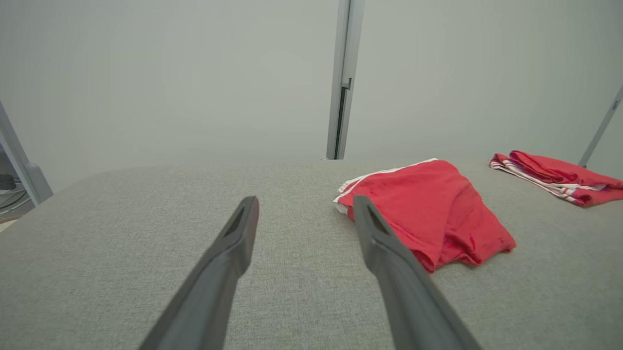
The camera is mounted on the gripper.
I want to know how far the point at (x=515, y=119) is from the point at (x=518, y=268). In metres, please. 0.865 meters.
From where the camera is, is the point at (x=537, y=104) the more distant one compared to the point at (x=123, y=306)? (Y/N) Y.
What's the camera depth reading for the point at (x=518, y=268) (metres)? 0.249 meters.
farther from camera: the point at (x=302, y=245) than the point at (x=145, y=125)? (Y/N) N.
